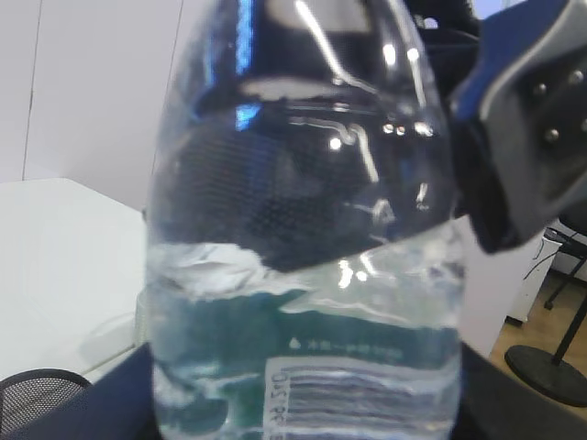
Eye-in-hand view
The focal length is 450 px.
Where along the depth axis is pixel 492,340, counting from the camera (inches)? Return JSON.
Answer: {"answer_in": 67.1}
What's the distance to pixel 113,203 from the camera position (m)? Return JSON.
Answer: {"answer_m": 1.046}
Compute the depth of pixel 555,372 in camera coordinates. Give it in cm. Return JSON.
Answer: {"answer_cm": 218.9}
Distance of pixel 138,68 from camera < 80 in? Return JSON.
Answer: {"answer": true}
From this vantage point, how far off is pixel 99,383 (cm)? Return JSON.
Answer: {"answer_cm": 7.7}
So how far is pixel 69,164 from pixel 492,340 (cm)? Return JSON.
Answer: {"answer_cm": 154.6}
